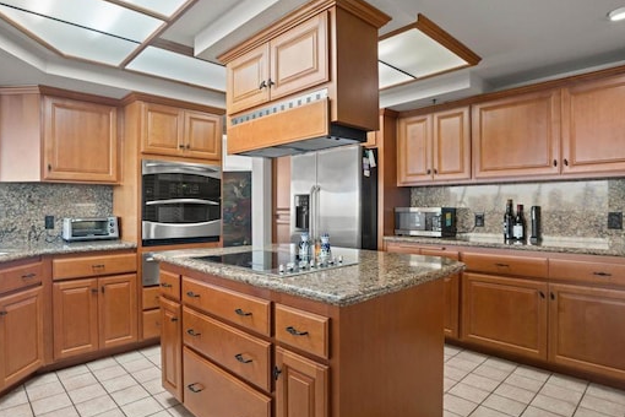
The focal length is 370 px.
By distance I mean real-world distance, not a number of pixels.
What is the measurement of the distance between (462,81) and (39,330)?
12.9 ft

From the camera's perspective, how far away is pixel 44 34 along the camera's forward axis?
7.65ft

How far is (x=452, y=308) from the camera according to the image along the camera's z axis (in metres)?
3.36

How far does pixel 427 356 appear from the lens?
5.90 ft

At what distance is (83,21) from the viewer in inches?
86.1

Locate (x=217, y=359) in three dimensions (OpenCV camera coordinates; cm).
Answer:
(-48, 76, 183)

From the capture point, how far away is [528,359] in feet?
9.92

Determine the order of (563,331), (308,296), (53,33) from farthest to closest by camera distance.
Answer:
(563,331) > (53,33) > (308,296)

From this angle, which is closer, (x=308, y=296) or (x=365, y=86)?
(x=308, y=296)

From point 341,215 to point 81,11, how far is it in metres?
2.68

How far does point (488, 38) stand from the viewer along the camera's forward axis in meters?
2.78

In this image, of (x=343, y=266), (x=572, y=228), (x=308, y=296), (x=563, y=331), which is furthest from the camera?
(x=572, y=228)

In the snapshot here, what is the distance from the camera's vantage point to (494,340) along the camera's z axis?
10.3 feet

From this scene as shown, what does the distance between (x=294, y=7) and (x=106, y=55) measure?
161cm

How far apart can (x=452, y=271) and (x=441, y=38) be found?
1.71 meters

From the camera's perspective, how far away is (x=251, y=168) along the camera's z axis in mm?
5570

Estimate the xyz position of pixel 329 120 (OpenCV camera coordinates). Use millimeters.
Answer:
(78, -452, 1949)

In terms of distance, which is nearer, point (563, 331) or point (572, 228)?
point (563, 331)

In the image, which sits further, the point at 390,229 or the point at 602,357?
the point at 390,229

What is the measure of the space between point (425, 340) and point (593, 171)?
86.4 inches

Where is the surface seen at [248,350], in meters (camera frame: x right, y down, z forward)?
(-0.29, 0.63, 1.62)

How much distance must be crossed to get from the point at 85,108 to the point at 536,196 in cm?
410

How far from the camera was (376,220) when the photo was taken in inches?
154
